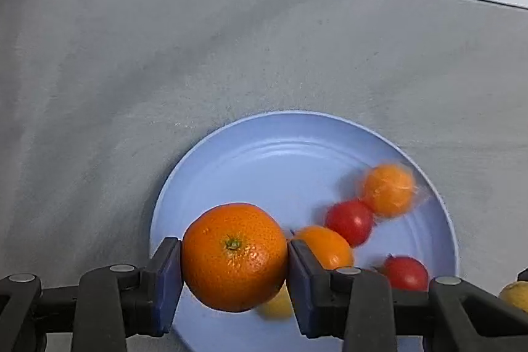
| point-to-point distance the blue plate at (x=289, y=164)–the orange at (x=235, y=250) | 8 inches |
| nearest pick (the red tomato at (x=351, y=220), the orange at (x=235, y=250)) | the orange |
